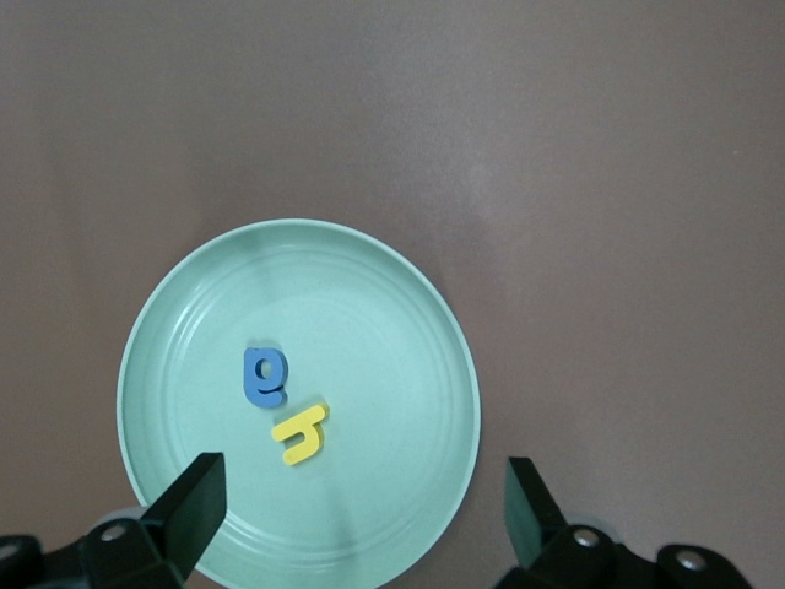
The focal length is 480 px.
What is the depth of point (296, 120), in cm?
28.3
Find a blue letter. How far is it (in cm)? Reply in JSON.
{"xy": [261, 378], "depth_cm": 26.6}
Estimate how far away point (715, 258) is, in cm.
24.4
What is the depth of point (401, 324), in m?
0.26
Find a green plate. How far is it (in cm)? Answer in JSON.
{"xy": [368, 247], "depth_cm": 25.0}
